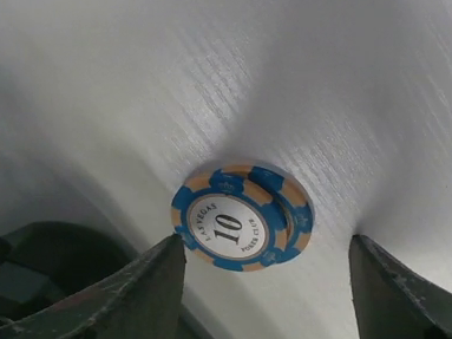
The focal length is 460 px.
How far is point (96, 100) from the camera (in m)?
0.139
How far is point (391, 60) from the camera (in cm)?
11.1
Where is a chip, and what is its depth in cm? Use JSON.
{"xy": [228, 220], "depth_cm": 14.8}
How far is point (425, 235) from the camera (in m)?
0.139
